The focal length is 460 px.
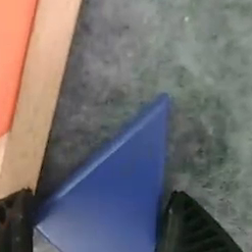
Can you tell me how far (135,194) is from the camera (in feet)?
0.377

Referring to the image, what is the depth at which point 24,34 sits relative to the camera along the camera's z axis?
0.343 ft

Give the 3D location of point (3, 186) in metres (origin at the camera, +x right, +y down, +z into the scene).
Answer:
(-0.031, 0.015, 0.114)

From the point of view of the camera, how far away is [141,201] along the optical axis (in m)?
0.116

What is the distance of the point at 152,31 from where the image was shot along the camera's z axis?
111mm

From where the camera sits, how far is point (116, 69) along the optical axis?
0.114m

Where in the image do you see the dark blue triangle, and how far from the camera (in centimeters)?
(116, 221), 11.6 centimeters

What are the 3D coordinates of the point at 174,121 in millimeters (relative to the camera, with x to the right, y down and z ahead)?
(12, -1, 119)

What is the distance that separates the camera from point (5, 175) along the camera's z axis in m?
0.113

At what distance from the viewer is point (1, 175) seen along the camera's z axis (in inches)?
4.47

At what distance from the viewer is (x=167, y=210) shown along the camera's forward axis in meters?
0.119

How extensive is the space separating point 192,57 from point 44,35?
35 millimetres

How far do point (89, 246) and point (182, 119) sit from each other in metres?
0.039

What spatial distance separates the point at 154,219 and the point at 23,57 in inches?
2.02

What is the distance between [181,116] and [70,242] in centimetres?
4.2
